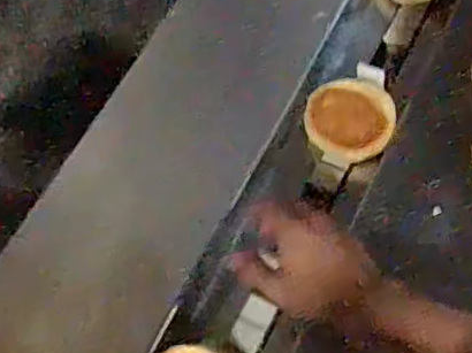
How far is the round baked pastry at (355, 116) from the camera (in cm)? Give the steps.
Opposite edges: (303, 121), (396, 121)
Actual span ≈ 8.7 cm
Span in the image = 396 − 303 = 93 px
Focal length ≈ 700 px
Depth = focal length × actual span ÷ span in the image = 700 × 8.7 ÷ 93 = 65.5 cm
